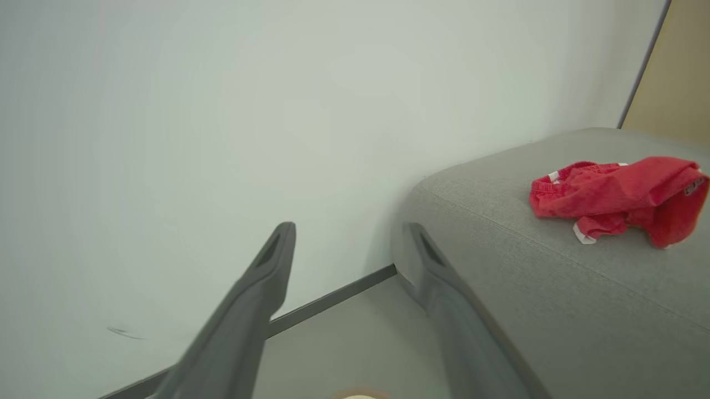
Where along the depth axis is the point at <365, 56>, counting from the camera in cm? 46.0 centimeters
What's the camera depth reading for the point at <103, 165> in cm? 33.1 centimeters
20 centimeters — is the point at <233, 217> closer than that to the camera? Return a boolean. false
depth of the point at <451, 250>
Measure in cm. 49.9 centimeters
depth from camera for the point at <53, 292>
Measure in cm. 35.2 centimeters
I'd like to know which is nearer the camera: the point at <612, 67> or the point at <645, 301>. the point at <645, 301>
